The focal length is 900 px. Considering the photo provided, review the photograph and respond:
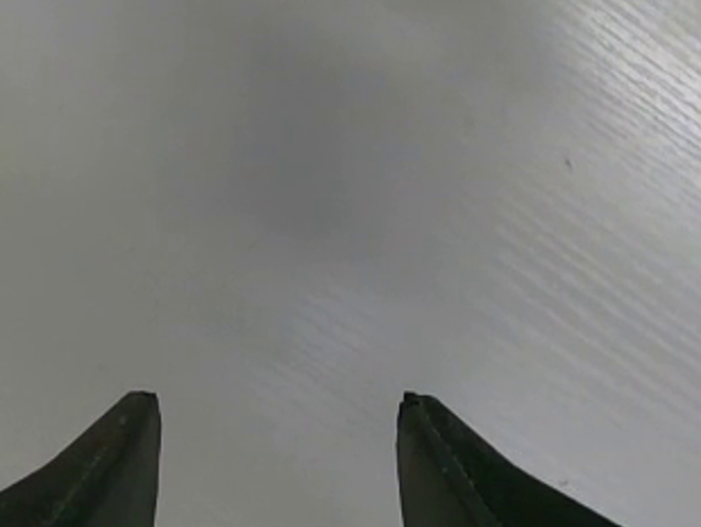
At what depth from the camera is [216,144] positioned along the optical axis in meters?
0.273

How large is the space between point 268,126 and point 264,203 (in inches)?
0.94

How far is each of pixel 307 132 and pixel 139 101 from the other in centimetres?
5.3

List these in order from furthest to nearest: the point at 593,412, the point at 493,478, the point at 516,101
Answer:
the point at 593,412
the point at 516,101
the point at 493,478

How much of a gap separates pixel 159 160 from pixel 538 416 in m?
0.143

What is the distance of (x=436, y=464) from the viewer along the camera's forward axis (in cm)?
11.0

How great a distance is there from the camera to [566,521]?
9.1 cm

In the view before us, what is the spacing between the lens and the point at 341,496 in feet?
0.996

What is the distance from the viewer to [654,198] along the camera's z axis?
0.850 feet

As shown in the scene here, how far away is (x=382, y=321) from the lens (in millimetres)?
282

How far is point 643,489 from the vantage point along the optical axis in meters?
0.285

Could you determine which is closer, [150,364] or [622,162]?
[622,162]

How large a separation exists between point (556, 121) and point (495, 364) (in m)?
0.077

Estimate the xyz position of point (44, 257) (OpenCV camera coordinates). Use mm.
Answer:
(-103, -2, 294)

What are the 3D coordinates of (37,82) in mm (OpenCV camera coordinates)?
(-99, -57, 276)

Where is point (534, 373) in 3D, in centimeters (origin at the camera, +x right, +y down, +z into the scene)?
(5.6, 3.4, 28.0)

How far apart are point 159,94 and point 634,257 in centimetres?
14.9

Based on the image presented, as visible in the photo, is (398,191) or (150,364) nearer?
(398,191)

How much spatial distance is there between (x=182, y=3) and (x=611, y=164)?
133 mm

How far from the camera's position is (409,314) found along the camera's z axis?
28.0 cm

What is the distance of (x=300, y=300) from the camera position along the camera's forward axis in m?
0.285

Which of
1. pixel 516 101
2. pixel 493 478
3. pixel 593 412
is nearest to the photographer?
pixel 493 478

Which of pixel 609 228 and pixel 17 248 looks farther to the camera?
pixel 17 248
